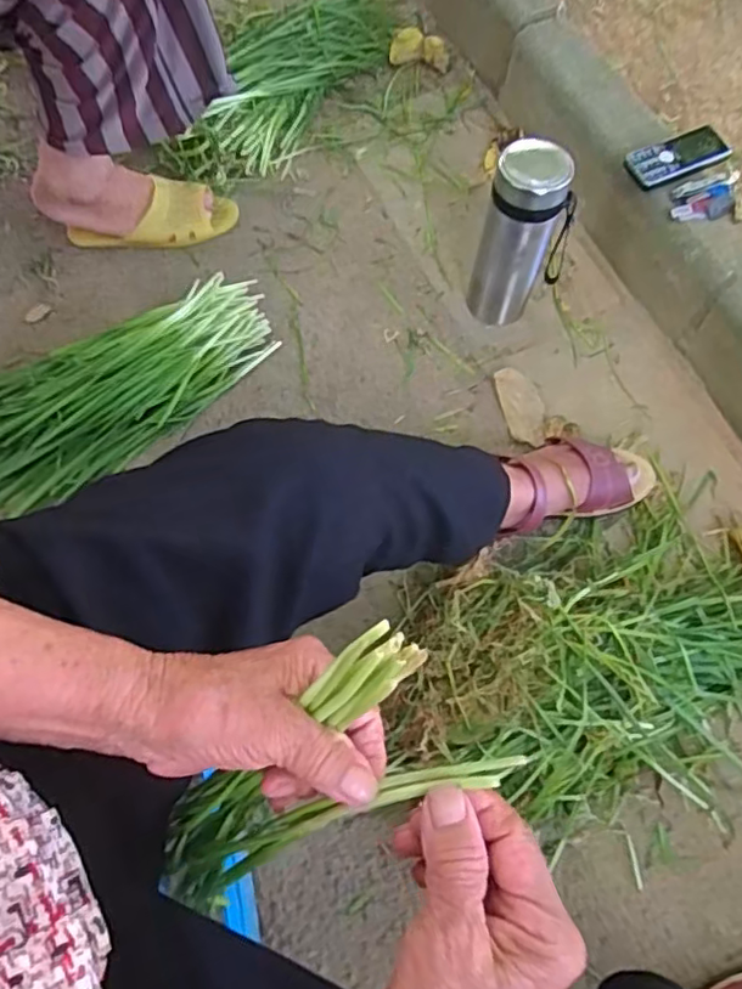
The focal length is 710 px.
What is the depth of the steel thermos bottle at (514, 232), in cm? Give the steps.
Opposite edges: (545, 139), (502, 326)
Real size ≈ 24.2 cm
Size in pixels = √((545 − 502)² + (326 − 139)²) = 192 px
Distance = focal length × real size ÷ size in pixels = 710 × 24.2 ÷ 192 = 89.5 cm
